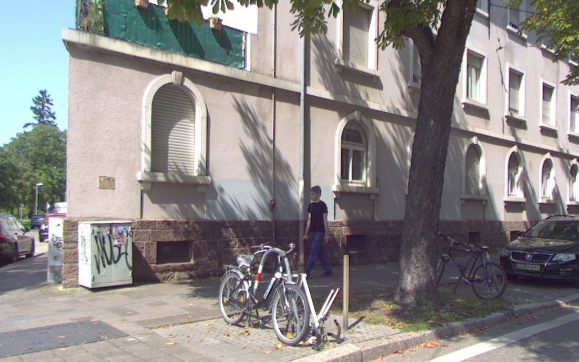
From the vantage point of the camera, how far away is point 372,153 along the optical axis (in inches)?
548

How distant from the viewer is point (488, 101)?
715 inches

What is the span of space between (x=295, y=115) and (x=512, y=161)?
11.3 meters

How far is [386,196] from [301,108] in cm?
376

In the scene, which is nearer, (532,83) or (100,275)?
(100,275)

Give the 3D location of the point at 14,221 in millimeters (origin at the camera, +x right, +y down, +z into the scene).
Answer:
(-8261, 1159, 15472)

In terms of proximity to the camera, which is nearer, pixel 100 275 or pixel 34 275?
pixel 100 275

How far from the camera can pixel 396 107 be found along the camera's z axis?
14545mm

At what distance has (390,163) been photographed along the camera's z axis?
1441 centimetres

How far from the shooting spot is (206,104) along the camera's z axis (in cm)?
1039

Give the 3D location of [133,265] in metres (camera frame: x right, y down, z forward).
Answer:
(-2.59, 1.36, 8.53)

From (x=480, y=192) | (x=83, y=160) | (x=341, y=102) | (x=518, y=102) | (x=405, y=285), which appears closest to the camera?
(x=405, y=285)

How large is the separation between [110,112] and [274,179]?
3902 millimetres

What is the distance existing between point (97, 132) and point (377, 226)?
306 inches

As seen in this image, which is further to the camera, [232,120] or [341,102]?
[341,102]

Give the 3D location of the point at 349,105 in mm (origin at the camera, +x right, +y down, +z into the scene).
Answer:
(1519, -1816, 13325)

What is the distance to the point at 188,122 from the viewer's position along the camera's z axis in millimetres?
10235

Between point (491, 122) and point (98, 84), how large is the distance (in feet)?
45.9

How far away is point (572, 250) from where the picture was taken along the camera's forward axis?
36.0ft

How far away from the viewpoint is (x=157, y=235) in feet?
31.1

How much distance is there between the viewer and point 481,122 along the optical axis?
17967mm

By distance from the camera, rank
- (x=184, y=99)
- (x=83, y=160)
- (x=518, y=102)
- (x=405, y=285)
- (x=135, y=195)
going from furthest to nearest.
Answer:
(x=518, y=102) → (x=184, y=99) → (x=135, y=195) → (x=83, y=160) → (x=405, y=285)

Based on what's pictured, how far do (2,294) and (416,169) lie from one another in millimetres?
6758
